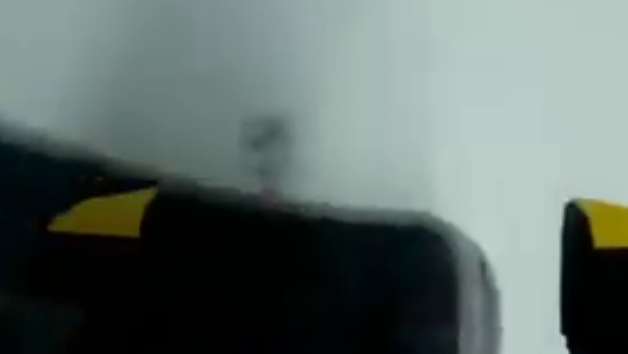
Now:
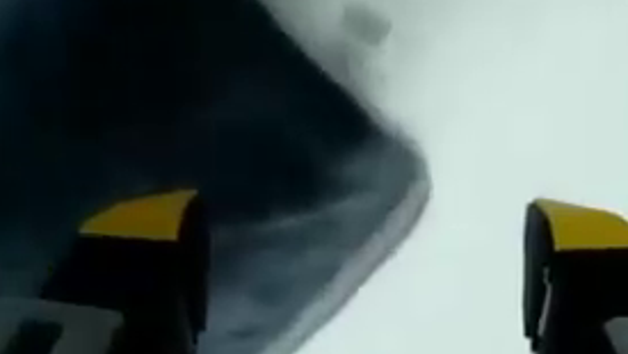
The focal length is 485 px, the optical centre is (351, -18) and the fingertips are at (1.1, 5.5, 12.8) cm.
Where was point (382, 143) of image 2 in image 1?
[371, 237]
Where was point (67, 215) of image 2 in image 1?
out of view
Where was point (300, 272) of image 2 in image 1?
out of view
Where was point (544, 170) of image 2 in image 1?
[560, 138]
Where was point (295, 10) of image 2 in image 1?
[189, 166]
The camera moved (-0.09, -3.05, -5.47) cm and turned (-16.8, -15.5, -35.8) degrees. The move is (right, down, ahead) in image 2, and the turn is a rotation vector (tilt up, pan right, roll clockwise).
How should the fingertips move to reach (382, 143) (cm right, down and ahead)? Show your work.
In image 1: (371, 237)
Lens distortion: too large to triangulate
Depth ≈ 26.2 cm
Right of the camera ≈ 1.7 cm
Down from the camera ≈ 9.0 cm
From the fingertips = (right, down, depth) - fingertips = (1.7, 9.0, 26.2) - (1.1, 5.5, 12.8) = (0.6, 3.5, 13.4) cm
Between the fingers? no
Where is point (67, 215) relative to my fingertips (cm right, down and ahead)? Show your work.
In image 1: out of view, so can't triangulate
Depth ≈ 21.2 cm
Right of the camera ≈ -15.8 cm
Down from the camera ≈ 12.9 cm
From the fingertips = (right, down, depth) - fingertips = (-15.8, 12.9, 21.2) - (1.1, 5.5, 12.8) = (-16.9, 7.4, 8.4) cm
Between the fingers? no
